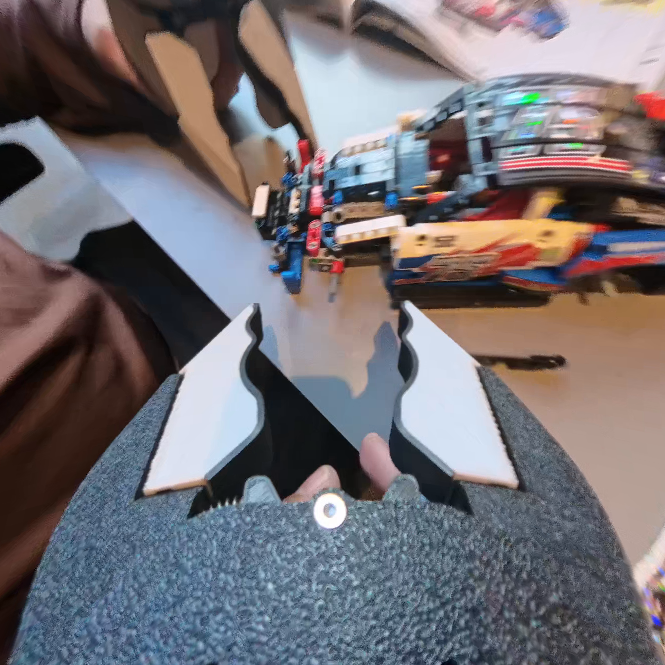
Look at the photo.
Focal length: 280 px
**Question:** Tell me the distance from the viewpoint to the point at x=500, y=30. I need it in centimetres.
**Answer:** 25 cm

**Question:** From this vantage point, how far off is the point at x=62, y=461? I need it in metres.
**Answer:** 0.17 m

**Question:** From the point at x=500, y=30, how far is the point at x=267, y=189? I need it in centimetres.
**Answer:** 27 cm

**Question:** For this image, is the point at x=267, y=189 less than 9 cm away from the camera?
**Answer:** no

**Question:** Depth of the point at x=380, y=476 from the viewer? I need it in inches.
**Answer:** 4 in

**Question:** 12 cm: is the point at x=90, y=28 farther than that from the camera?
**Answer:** yes

